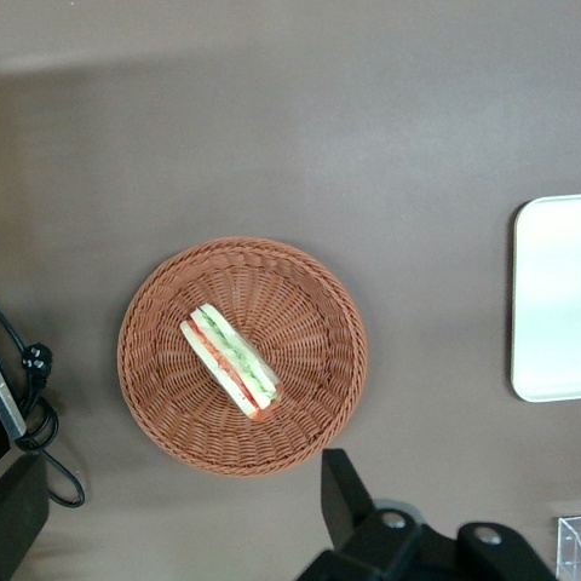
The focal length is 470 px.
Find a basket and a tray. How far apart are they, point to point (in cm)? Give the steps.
Basket: pixel (155, 386), depth ≈ 58.8 cm
Tray: pixel (567, 304), depth ≈ 59.5 cm
Offset in the image plane ≈ 53.3 cm
Depth offset = 59.5 - 58.8 = 0.7 cm
Straight-line distance = sqrt(offset in the image plane^2 + depth offset^2) = sqrt(53.3^2 + 0.7^2) = 53.3 cm
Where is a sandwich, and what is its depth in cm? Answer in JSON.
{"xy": [230, 361], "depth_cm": 51.0}
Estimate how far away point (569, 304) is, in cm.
59.5
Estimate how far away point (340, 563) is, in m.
0.08
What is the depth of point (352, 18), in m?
0.53
